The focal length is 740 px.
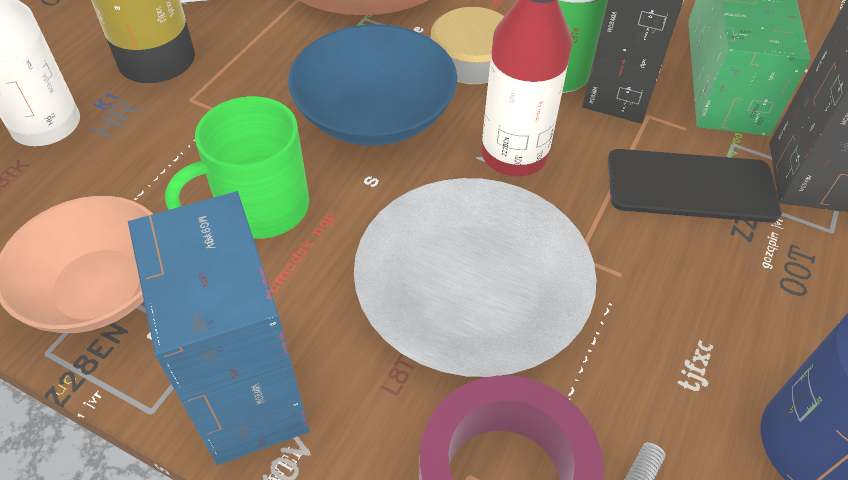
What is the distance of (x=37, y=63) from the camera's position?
617 millimetres

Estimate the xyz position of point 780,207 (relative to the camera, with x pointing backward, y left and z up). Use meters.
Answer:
(-0.627, -0.301, 0.027)

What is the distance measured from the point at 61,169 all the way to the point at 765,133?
2.089 ft

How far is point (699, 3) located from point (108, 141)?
0.592 meters

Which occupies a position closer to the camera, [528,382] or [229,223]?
[229,223]

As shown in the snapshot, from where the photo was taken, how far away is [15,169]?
65.0cm

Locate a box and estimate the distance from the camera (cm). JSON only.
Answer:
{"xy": [217, 326], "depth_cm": 38.1}

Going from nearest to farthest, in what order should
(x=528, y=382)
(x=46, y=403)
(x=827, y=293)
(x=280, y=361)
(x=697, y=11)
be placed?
1. (x=280, y=361)
2. (x=528, y=382)
3. (x=46, y=403)
4. (x=827, y=293)
5. (x=697, y=11)

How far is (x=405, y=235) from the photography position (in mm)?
600

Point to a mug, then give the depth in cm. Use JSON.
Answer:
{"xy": [249, 142], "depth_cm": 62.1}

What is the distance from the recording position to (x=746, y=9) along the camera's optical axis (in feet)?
2.161

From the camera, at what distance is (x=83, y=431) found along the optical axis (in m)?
1.380

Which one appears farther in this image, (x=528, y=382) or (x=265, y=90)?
(x=265, y=90)

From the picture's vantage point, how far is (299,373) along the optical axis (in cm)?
53.4

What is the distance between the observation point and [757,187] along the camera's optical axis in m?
0.639

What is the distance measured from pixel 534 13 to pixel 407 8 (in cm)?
26.9

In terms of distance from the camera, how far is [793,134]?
62.8cm

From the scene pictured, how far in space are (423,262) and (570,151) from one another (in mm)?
185

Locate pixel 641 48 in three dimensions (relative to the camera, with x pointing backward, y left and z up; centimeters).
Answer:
(-63.6, -18.7, 16.4)
